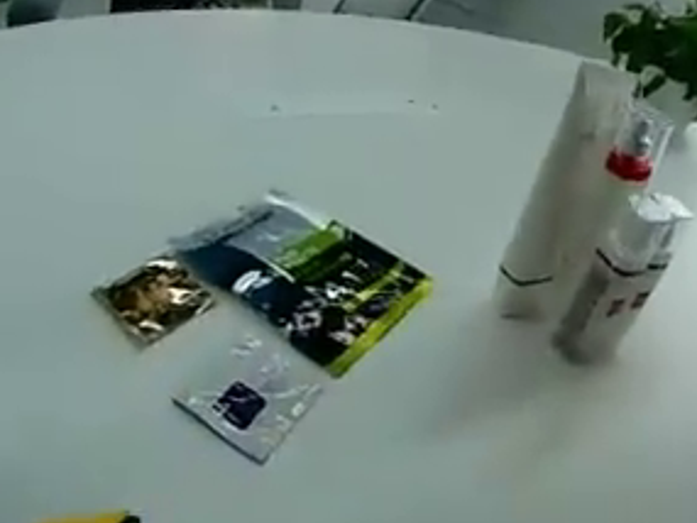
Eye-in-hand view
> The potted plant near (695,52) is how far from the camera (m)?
Its depth is about 0.786 m.
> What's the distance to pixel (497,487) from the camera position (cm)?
24.7 cm.
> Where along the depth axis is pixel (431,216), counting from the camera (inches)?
Maybe 17.9 in.
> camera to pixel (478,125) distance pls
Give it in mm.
Roughly 664 mm from the viewpoint.
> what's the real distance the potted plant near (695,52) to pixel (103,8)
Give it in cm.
That's roughly 223.3 cm.
